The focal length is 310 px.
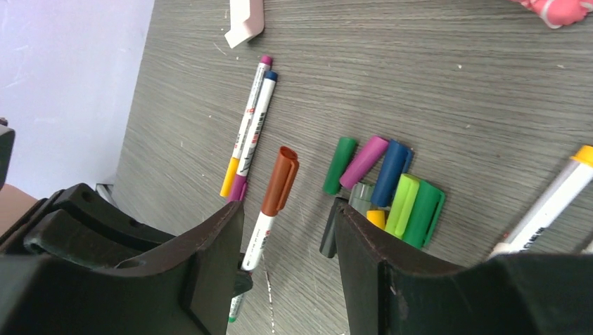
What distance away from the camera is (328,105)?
234mm

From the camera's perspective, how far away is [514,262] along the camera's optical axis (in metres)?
0.034

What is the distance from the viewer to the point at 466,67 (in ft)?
0.558

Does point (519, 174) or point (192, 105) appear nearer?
point (519, 174)

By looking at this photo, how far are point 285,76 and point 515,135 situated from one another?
18.0 centimetres

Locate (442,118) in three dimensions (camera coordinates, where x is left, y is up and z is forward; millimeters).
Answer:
(-84, 28, 176)

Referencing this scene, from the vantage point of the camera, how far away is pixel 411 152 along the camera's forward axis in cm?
18.4

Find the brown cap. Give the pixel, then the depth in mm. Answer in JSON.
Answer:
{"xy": [281, 180], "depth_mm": 169}

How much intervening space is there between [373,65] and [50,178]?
63.3 centimetres

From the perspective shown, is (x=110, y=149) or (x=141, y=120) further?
(x=110, y=149)

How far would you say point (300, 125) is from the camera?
0.827 feet

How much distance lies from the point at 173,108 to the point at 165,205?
13.3 centimetres

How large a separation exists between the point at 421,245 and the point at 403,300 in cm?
12.8

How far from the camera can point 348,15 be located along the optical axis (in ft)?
0.753

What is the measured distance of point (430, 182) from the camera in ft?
0.581

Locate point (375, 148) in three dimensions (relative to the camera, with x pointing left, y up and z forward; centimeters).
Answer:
(-4.9, 1.2, 19.2)

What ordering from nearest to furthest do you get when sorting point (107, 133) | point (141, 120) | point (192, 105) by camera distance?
point (192, 105) → point (141, 120) → point (107, 133)

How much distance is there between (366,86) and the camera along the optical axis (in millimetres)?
213
